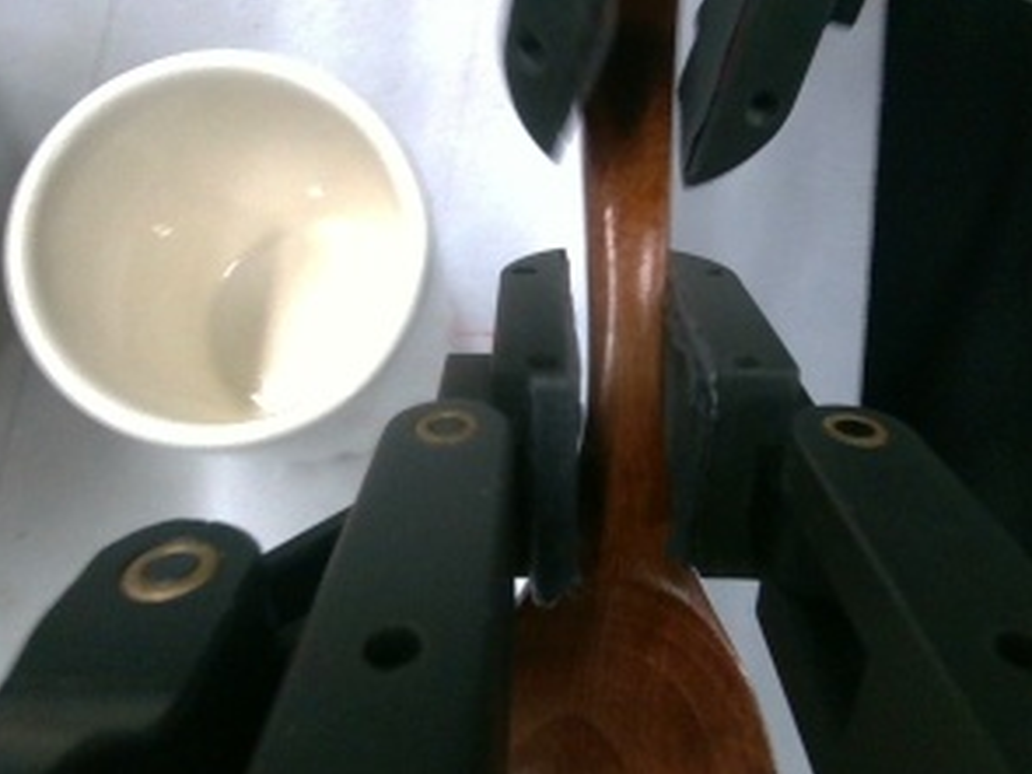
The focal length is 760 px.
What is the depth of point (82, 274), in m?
0.12
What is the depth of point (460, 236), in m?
0.19
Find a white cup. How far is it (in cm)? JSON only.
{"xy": [218, 243], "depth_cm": 16.4}
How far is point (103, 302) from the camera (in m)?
0.13
